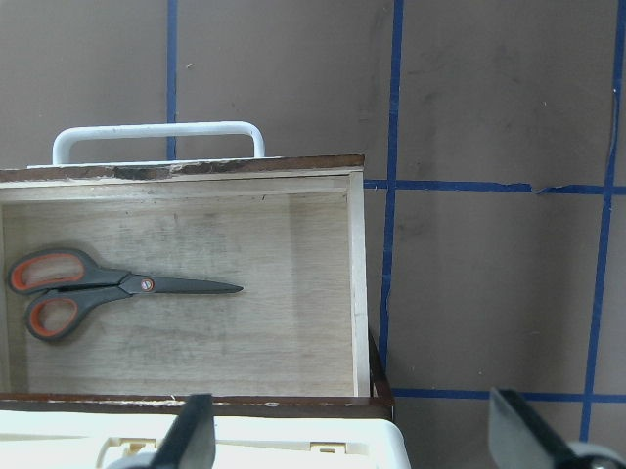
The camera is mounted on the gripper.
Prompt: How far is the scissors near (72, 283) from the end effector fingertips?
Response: ~0.308 m.

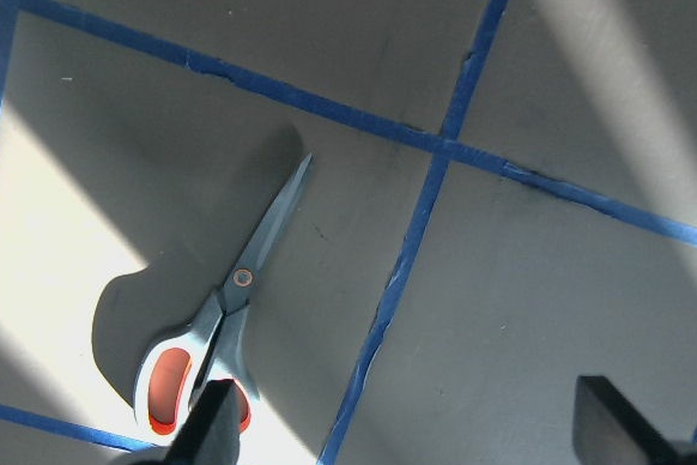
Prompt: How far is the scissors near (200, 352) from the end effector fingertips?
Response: ~0.197 m.

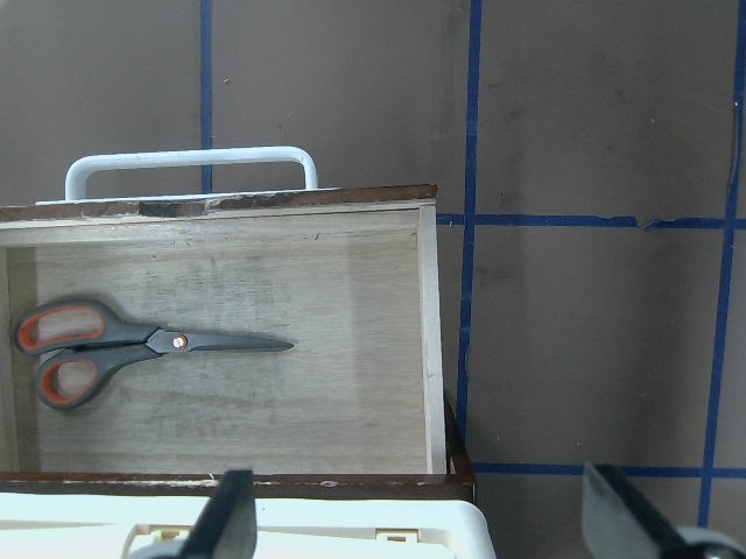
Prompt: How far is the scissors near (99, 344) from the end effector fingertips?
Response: ~0.305 m.

